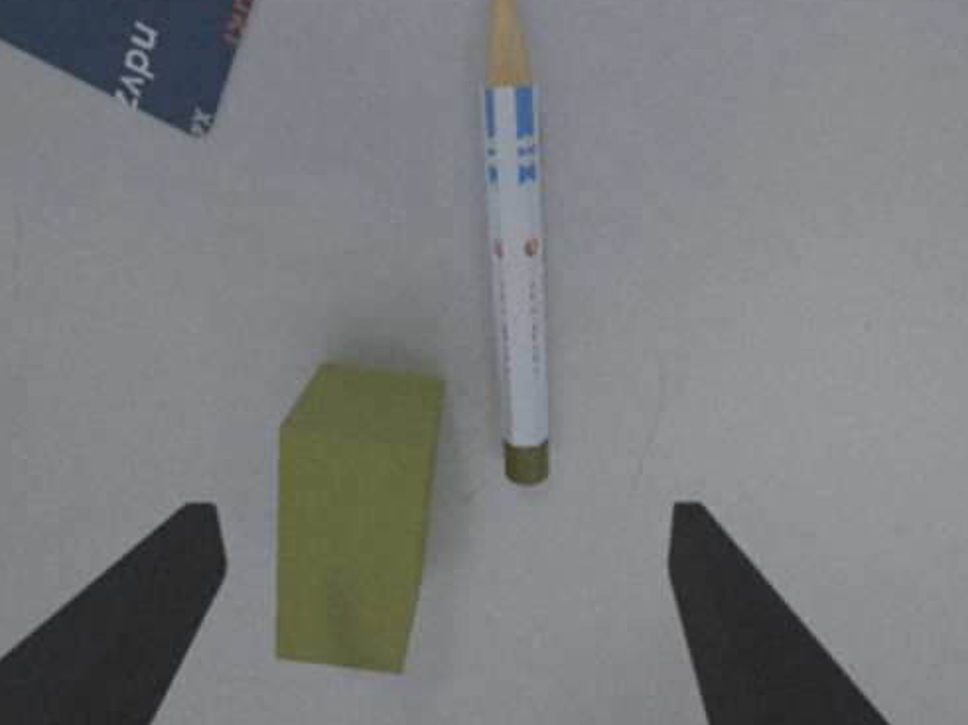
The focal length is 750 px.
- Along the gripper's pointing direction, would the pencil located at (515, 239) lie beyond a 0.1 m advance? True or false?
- false
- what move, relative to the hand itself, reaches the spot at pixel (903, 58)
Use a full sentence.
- The three-part move needed to put the fingertips on the spot at pixel (903, 58) is 0.081 m to the right, 0.061 m up and 0.062 m forward.
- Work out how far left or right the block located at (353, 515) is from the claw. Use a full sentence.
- The left-right offset of the block located at (353, 515) with respect to the end effector is 0.022 m to the left.
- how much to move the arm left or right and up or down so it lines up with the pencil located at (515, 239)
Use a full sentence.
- Aiming the tool tip at the pencil located at (515, 239) without moving forward requires 0.010 m to the right and 0.030 m up.
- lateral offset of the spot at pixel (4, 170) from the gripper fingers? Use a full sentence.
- Centering the tool tip on the spot at pixel (4, 170) calls for a sideways translation of 0.092 m to the left.
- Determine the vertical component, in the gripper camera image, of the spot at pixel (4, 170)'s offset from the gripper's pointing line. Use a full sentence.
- In the tool frame, the up-or-down offset from the tool line to the spot at pixel (4, 170) is 0.041 m up.
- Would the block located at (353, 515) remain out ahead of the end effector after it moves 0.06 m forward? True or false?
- false
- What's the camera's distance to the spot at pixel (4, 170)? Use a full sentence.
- By my estimate, the spot at pixel (4, 170) is 0.151 m from the camera.
